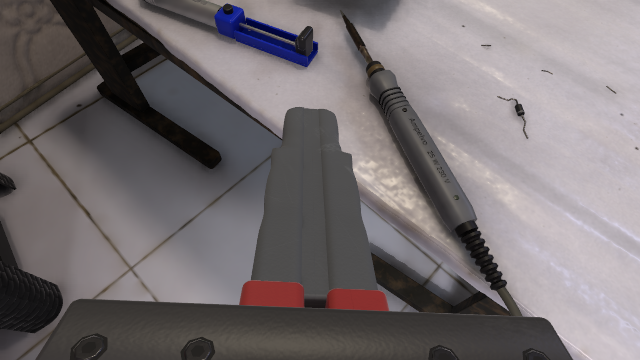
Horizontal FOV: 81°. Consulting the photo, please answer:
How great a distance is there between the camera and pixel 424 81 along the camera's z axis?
1.016ft

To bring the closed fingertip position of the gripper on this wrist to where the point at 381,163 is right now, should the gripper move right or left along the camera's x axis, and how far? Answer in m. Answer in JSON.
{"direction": "right", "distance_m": 0.048}

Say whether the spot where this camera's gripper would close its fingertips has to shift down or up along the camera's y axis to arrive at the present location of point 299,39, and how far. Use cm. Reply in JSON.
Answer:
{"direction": "up", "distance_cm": 8.6}

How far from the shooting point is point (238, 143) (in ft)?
2.711

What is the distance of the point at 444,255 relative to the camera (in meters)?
0.243

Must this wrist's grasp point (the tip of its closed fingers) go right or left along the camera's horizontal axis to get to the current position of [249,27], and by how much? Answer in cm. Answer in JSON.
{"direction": "left", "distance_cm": 5.5}

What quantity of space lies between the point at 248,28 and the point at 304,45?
0.058 meters

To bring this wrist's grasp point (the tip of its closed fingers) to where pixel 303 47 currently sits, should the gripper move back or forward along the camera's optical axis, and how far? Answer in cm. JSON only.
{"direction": "forward", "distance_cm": 13.4}

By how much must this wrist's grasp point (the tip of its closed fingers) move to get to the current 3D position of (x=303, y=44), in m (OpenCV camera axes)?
(-0.009, -0.083, 0.131)

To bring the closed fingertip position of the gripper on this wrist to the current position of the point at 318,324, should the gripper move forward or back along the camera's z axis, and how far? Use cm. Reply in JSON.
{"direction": "back", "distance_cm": 10.6}

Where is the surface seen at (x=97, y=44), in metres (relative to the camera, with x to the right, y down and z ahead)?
(-0.396, -0.241, 0.674)

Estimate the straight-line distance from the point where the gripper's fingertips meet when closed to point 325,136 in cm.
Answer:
2.9

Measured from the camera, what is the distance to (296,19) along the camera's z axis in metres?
0.344

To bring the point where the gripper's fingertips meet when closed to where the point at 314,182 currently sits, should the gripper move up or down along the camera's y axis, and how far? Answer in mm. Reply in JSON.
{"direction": "down", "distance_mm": 25}

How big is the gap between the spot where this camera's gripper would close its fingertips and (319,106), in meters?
0.133

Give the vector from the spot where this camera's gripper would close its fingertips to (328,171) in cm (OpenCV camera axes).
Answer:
(0.7, 2.1, -4.8)

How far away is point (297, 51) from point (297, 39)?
0.011 metres

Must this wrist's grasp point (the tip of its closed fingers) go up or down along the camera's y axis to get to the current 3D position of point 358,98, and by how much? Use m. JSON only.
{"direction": "up", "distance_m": 0.041}

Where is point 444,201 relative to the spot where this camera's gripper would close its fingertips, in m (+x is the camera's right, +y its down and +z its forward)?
(0.083, 0.037, 0.071)
